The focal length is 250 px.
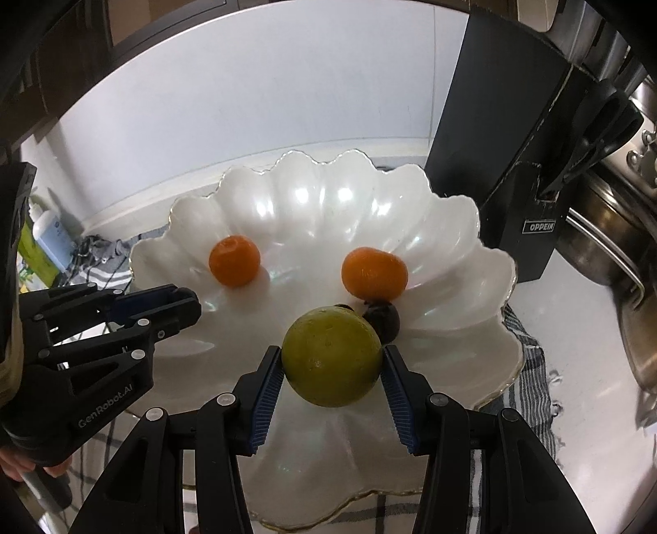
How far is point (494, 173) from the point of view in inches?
5.50

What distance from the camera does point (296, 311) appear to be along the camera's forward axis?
19.5 cm

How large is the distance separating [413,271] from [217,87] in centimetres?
27.9

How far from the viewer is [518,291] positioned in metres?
0.193

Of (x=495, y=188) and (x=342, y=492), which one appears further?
(x=495, y=188)

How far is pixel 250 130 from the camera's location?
24.6 centimetres

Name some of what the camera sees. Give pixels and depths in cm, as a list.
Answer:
- black knife block [505, 136]: 11.5 cm
- round green fruit [330, 356]: 9.3 cm

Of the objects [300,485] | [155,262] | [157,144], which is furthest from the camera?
[157,144]

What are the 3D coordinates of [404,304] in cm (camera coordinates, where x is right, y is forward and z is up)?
(5.3, 18.3, -1.7)

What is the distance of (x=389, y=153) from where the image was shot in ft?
0.899

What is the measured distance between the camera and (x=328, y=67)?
0.197m

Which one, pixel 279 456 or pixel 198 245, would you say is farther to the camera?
pixel 198 245

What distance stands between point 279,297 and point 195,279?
0.270ft

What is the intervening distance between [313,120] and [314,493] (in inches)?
12.81

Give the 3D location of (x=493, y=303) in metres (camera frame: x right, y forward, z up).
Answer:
(0.095, 0.127, -0.013)

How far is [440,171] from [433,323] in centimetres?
15.8

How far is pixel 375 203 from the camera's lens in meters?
0.222

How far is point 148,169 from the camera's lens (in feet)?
0.820
